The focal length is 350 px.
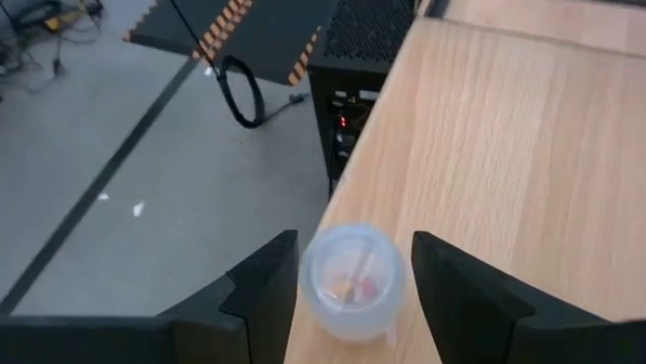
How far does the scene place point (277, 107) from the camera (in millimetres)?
1489

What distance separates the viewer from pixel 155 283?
117.6cm

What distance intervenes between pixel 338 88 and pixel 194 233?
75.0 centimetres

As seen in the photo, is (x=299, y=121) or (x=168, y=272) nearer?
(x=168, y=272)

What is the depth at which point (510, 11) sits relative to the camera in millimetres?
436

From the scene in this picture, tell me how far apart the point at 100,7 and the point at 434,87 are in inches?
94.11

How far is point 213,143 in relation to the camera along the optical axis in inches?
56.39

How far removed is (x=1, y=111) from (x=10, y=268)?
869 millimetres

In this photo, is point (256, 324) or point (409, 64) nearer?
point (256, 324)

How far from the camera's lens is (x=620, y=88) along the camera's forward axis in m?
0.19

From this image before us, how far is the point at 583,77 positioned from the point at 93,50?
218.6 centimetres

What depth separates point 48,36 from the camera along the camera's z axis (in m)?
1.91

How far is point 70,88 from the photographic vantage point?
1.69 m

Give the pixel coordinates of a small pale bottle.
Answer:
(351, 284)

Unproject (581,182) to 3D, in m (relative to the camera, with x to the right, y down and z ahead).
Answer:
(0.122, 0.000, 0.164)

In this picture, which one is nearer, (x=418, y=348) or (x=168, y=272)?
(x=418, y=348)

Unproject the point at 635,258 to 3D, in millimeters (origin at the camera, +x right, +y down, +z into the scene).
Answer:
(131, 32, 145)

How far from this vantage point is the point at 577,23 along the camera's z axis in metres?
0.41
